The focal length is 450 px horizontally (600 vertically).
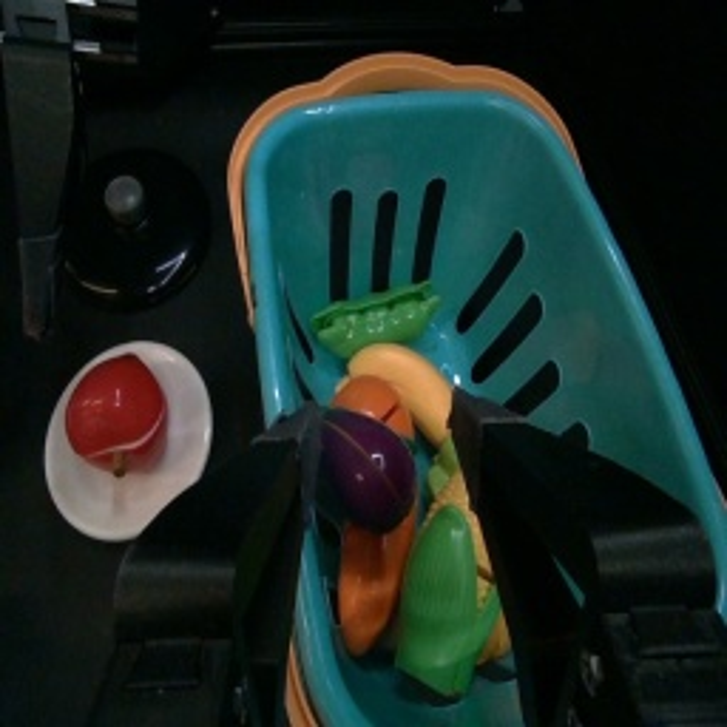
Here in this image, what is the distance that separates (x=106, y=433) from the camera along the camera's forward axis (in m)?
0.242

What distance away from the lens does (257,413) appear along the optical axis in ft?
0.972
